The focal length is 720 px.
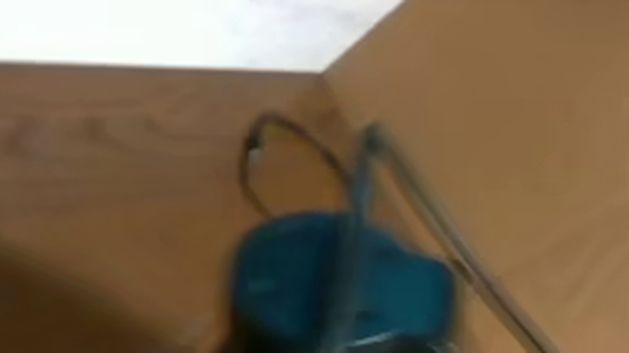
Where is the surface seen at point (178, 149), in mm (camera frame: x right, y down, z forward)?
(-146, -28, 822)

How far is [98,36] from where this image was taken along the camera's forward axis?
0.761 m

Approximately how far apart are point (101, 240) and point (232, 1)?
12.23 inches

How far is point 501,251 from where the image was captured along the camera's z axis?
101.0 cm

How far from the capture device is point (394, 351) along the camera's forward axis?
0.186m

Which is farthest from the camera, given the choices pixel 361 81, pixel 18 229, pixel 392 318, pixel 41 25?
pixel 361 81

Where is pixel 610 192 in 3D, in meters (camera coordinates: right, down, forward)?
(0.391, 0.020, 0.916)

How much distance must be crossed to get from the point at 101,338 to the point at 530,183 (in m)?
0.607

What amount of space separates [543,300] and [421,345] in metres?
0.857

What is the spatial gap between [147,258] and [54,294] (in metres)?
0.107

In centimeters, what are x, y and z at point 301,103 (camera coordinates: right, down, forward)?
(-1.6, -10.5, 106.0)

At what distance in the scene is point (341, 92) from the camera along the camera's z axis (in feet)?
3.724

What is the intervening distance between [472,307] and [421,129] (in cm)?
27.3

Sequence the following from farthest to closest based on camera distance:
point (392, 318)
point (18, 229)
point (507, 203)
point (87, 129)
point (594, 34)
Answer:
point (507, 203), point (594, 34), point (87, 129), point (18, 229), point (392, 318)

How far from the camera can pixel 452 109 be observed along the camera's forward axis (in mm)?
1031

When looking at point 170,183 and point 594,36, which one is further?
point 594,36

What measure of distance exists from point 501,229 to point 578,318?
164 millimetres

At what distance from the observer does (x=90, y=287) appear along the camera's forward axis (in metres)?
0.644

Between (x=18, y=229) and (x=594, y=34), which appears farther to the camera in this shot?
(x=594, y=34)

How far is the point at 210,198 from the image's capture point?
812 millimetres

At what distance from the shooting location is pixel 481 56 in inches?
39.29

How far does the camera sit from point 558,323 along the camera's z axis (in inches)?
38.28

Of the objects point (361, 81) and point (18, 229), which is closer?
point (18, 229)
